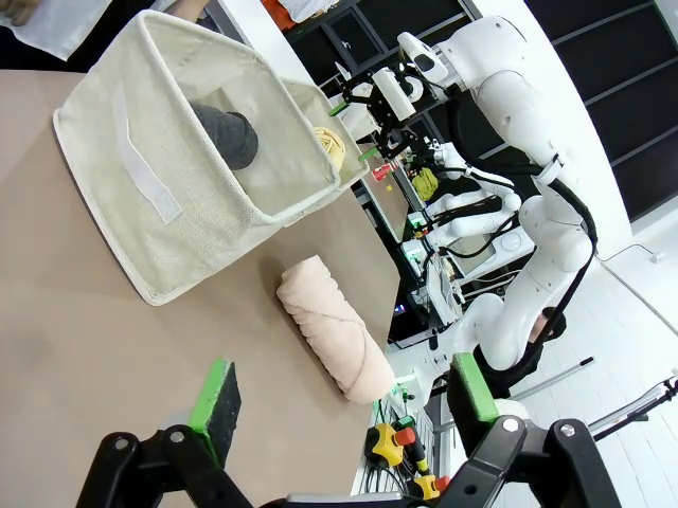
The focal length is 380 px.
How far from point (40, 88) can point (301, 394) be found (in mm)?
444

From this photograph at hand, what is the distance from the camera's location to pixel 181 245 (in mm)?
284

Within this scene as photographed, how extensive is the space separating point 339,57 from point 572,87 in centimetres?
283.9

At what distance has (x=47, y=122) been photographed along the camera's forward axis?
265 mm

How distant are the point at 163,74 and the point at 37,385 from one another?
0.754 ft

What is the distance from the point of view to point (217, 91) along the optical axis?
48.8 centimetres

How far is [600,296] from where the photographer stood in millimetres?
3432

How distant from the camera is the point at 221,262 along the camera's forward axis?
1.038 ft

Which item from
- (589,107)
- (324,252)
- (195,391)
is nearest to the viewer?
(195,391)

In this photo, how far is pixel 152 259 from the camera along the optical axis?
0.29m

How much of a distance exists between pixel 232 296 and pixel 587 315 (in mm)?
3947

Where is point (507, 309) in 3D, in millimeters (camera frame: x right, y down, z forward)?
(423, 123, 895)

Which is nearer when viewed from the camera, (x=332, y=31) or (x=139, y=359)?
(x=139, y=359)

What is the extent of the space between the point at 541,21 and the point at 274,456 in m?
4.91

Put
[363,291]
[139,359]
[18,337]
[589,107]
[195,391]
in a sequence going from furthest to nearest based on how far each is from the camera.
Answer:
1. [589,107]
2. [363,291]
3. [195,391]
4. [139,359]
5. [18,337]

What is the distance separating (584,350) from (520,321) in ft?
9.16

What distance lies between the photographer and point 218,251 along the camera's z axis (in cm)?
28.8

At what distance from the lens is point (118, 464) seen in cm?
8.3

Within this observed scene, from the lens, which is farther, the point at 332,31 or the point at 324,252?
the point at 332,31

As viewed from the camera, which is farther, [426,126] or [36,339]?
[426,126]

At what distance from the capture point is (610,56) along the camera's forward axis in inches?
128.91

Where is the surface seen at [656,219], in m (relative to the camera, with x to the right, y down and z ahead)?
(3.978, -0.509, 3.629)

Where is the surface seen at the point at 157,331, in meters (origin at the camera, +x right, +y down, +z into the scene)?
(-0.154, 0.061, 0.299)
